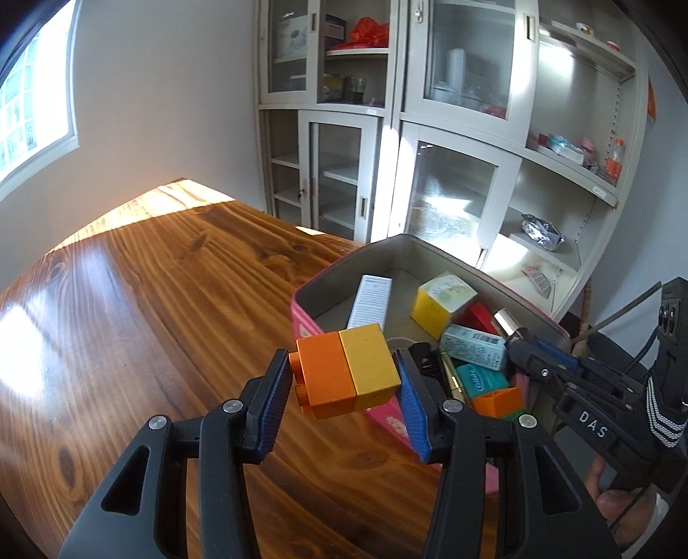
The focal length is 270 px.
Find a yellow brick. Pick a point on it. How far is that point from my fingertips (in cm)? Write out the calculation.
Where the fingertips would meet: at (339, 356), depth ≈ 13.1 cm
Yellow brick: at (373, 371), depth ≈ 10.4 cm
Forward = object depth − fingertip depth = 10.4 − 13.1 = -2.7 cm
Right of the fingertips ≈ 1.4 cm
Down from the fingertips ≈ 0.0 cm
Distance = √(forward² + right² + down²) = √((-2.7)² + 1.4² + 0.0²) = 3.0 cm
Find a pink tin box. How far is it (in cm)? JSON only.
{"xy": [321, 305], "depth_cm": 27.2}
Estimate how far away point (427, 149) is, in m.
0.808
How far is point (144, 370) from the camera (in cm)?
21.3
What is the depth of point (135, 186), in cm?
90.0
